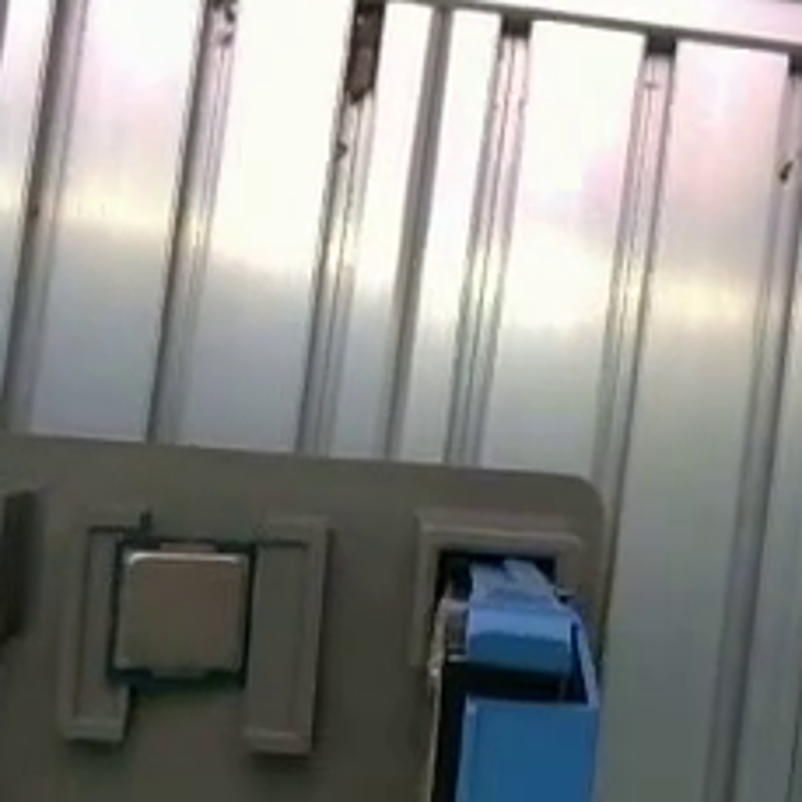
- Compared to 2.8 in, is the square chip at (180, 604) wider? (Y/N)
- N
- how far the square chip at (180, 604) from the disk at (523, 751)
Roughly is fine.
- 6 in
